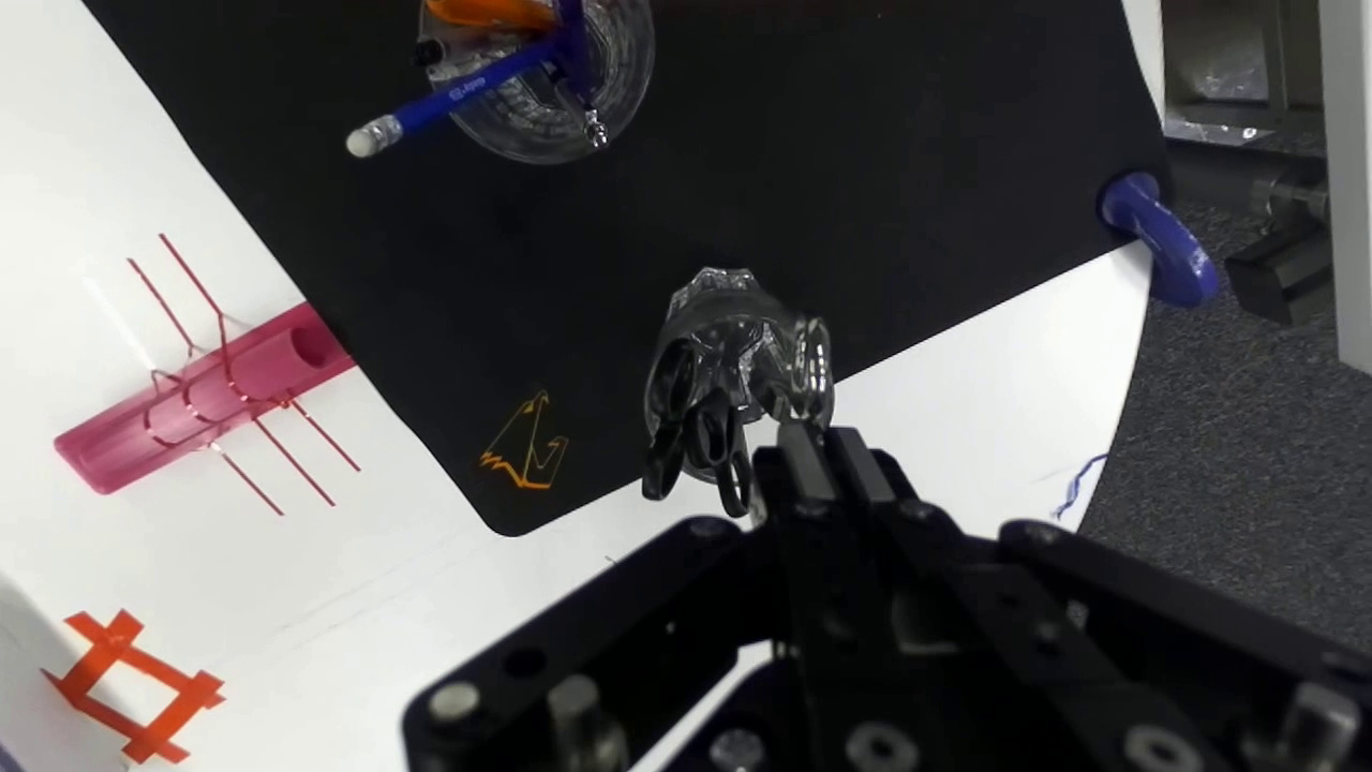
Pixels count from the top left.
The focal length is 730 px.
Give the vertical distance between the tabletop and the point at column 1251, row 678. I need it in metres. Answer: 0.321 m.
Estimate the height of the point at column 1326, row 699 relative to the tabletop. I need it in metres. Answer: 0.328 m.
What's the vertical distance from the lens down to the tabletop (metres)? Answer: 0.392 m.
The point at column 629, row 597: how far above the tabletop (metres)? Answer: 0.308 m.
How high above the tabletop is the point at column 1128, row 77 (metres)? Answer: 0.000 m.
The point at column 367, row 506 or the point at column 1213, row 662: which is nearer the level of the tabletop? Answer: The point at column 367, row 506.
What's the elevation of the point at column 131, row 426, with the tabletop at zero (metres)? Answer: 0.016 m.
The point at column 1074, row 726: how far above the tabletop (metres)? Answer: 0.338 m.
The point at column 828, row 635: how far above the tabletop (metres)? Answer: 0.322 m.
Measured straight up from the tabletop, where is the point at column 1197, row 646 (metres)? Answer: 0.316 m.
